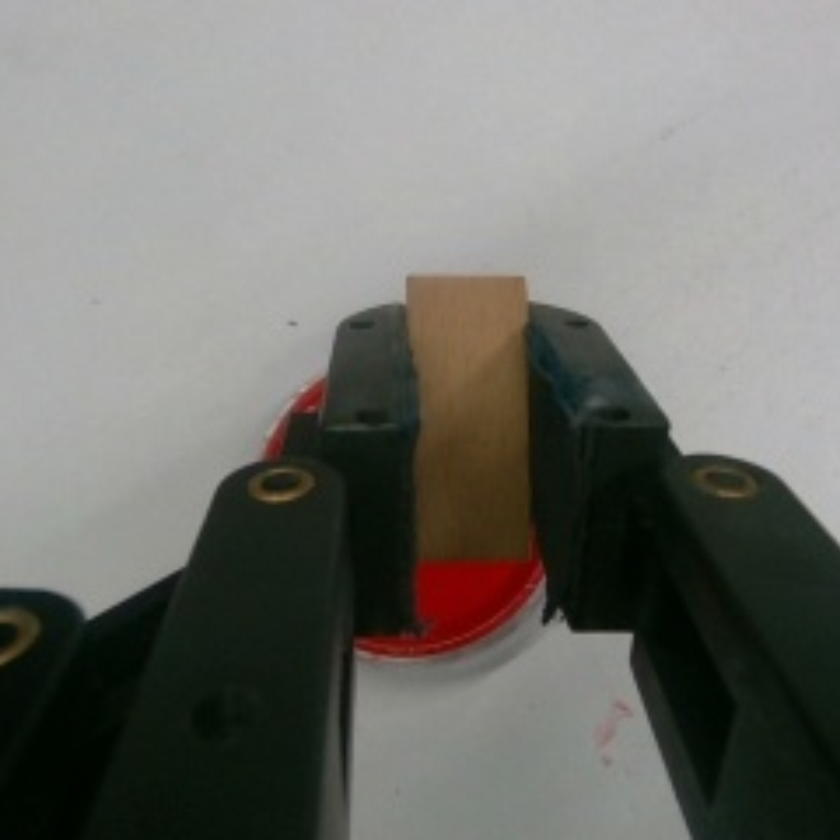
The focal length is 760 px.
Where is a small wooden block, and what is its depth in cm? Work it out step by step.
Position in the image: (467, 309)
Endpoints: (467, 278), (467, 558)
Apparent span = 558 - 278 = 280 px
Actual span ≈ 3.8 cm
Distance = focal length · actual span / apparent span = 760 · 3.8 / 280 = 10.3 cm
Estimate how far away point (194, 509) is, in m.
0.206
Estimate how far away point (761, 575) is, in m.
0.065
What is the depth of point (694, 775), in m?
0.071
